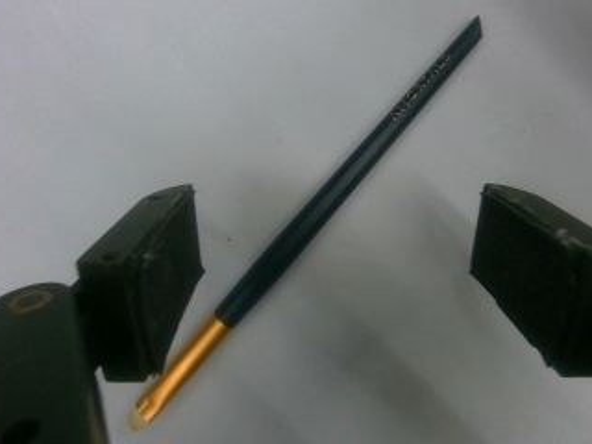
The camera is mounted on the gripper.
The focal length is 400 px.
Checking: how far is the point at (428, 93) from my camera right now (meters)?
0.113
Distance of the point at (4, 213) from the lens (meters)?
0.119
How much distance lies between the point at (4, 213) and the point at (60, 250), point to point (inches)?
0.8
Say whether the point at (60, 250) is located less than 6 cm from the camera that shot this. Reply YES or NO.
NO
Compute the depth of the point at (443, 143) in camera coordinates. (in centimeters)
11.4
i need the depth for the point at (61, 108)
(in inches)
4.6
